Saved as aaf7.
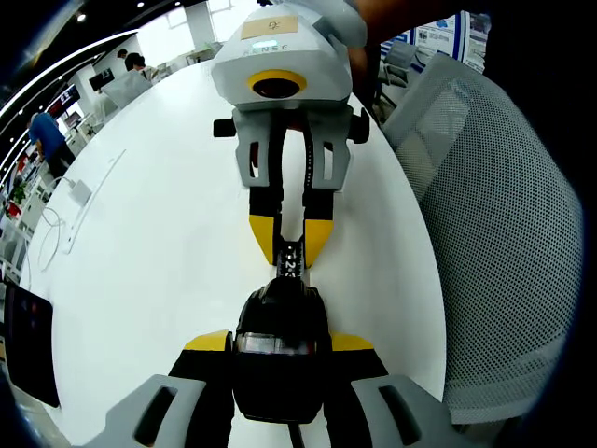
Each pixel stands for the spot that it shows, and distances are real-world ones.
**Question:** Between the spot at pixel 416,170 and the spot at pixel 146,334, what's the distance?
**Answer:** roughly 406 millimeters

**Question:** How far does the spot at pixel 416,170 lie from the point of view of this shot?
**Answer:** roughly 241 millimeters

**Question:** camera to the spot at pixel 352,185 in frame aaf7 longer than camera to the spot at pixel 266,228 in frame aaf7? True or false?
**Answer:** true

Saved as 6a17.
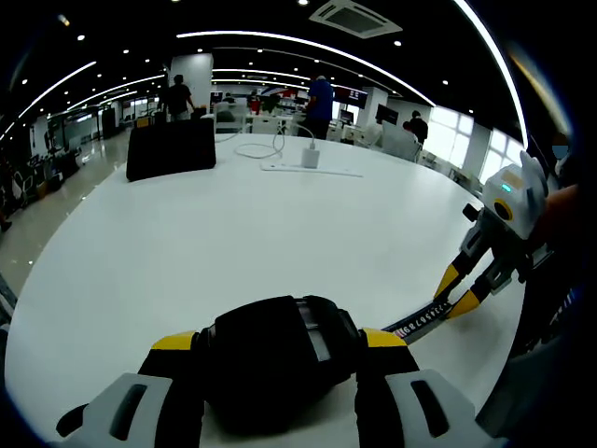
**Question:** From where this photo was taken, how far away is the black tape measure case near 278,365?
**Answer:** roughly 58 millimeters

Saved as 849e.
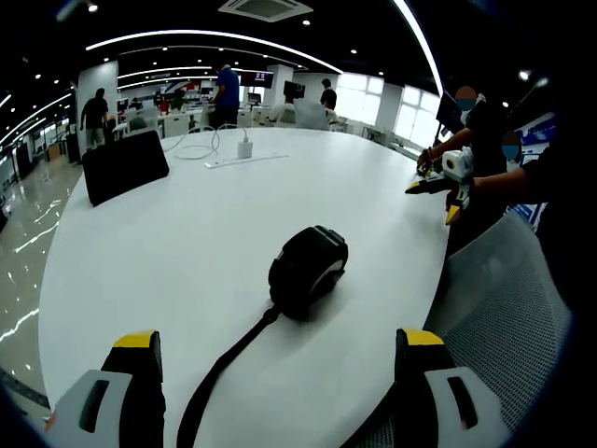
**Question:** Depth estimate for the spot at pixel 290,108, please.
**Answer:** roughly 2032 millimeters

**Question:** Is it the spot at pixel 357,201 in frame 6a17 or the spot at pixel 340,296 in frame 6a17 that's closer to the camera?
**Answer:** the spot at pixel 340,296 in frame 6a17

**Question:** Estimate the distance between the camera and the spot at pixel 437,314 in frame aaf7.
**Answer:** roughly 142 millimeters

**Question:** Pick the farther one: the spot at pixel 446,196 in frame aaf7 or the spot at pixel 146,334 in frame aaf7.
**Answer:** the spot at pixel 446,196 in frame aaf7

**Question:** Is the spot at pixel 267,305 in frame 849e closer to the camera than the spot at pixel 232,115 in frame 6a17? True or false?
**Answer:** true

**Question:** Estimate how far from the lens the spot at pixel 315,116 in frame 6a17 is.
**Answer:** roughly 2529 millimeters

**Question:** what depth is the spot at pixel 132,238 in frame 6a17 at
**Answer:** roughly 207 millimeters

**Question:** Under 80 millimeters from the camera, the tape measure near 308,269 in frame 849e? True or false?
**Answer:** false

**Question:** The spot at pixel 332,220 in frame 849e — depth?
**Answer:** roughly 372 millimeters

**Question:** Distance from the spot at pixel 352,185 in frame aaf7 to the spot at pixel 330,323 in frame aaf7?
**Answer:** roughly 156 millimeters

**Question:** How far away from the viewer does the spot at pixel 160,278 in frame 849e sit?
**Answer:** roughly 212 millimeters

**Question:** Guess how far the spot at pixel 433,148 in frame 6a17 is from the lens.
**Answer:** roughly 4060 millimeters

